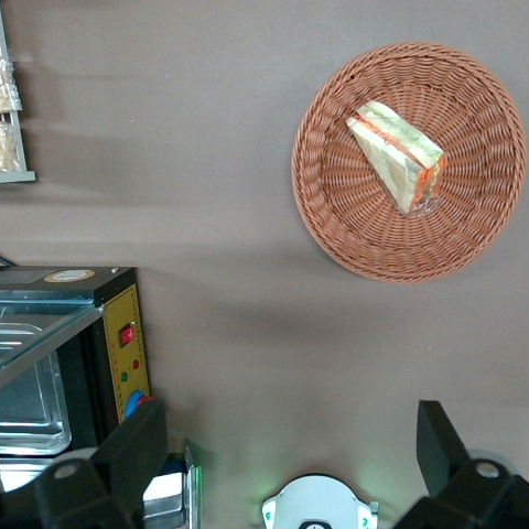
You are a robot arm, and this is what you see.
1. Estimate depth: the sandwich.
47.6 cm
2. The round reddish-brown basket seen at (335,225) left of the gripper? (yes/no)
no
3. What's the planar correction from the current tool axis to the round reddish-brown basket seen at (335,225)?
right 2.6 cm, up 4.2 cm
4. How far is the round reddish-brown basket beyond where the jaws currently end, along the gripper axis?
43.5 cm
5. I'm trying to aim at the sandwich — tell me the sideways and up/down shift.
right 9.5 cm, up 12.4 cm
